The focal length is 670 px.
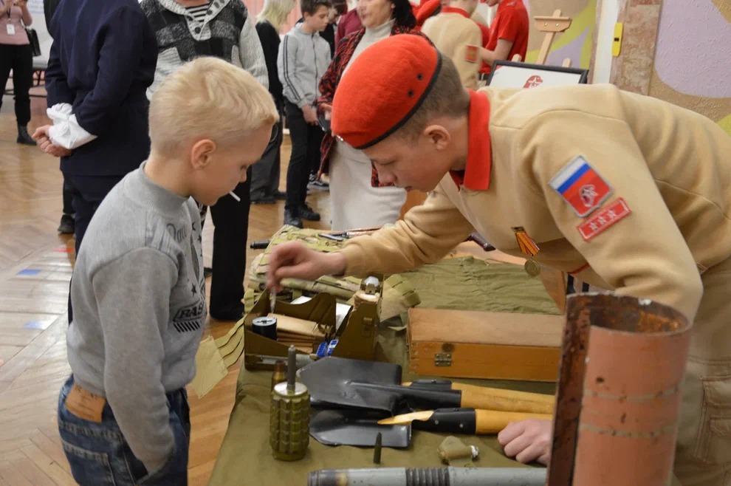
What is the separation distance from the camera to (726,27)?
236 cm

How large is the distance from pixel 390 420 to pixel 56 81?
6.20ft

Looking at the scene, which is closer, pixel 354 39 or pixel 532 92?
pixel 532 92

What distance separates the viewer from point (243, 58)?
110 inches

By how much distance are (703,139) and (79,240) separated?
2234 mm

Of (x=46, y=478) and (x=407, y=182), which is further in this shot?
(x=46, y=478)

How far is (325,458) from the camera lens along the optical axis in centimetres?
112

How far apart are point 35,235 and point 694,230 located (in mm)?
4247

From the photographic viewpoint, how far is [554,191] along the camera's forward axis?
1.04 m

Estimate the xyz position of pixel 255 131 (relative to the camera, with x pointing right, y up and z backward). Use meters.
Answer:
(-0.21, 0.21, -1.28)

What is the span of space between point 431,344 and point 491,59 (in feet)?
10.1

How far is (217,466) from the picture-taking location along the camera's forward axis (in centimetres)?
108

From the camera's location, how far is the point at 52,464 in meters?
2.16

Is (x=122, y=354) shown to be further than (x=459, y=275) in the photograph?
No

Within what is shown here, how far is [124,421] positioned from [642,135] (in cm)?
104

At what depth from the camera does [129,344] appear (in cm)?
116

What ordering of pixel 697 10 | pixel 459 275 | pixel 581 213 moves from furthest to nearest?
pixel 697 10 > pixel 459 275 > pixel 581 213

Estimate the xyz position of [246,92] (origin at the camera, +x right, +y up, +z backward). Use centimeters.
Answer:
(-23, 28, -126)

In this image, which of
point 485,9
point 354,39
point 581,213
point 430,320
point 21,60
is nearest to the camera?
point 581,213

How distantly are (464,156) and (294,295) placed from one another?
710 millimetres

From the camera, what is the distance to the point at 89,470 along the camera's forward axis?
135 centimetres

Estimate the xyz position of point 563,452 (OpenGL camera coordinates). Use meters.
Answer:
(0.16, -0.17, -0.53)

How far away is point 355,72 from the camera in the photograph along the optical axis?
3.86 ft
